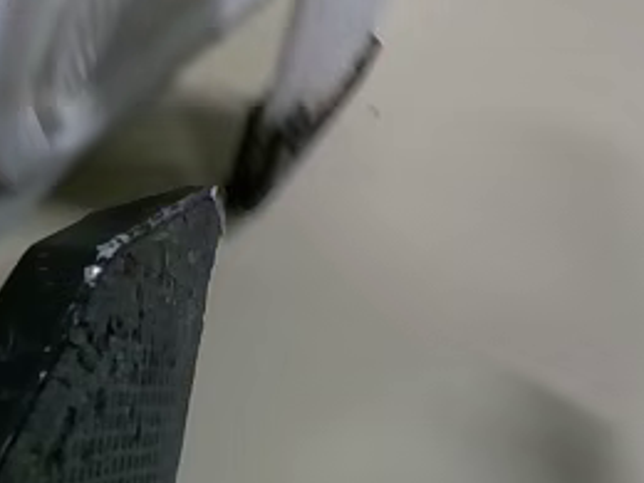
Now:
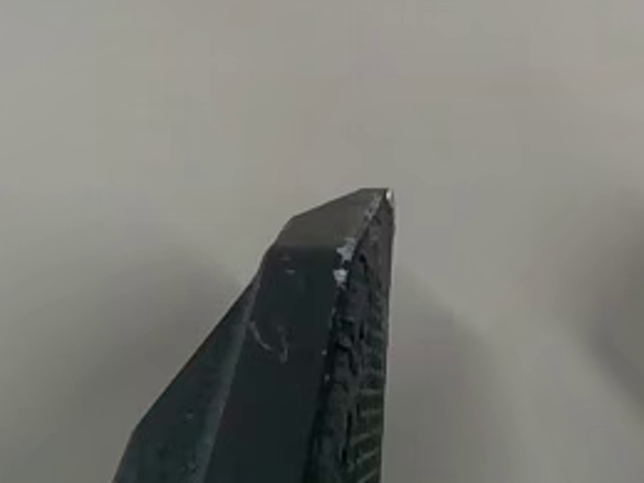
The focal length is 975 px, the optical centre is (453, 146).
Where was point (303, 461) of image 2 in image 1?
on the gripper
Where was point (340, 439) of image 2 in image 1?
on the gripper
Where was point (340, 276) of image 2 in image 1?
on the gripper
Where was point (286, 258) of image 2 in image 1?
on the gripper
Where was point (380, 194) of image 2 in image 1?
on the gripper
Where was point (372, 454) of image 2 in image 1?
on the gripper
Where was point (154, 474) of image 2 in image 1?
on the gripper
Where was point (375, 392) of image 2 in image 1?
on the gripper
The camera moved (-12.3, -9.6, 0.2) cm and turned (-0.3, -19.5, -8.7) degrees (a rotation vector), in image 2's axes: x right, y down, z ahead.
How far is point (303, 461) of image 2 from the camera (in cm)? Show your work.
Same point in image 1: it moves with the camera, so can't triangulate
Depth by eye ≈ 6.0 cm
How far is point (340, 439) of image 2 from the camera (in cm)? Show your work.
Same point in image 1: it moves with the camera, so can't triangulate
Depth by eye ≈ 6.7 cm
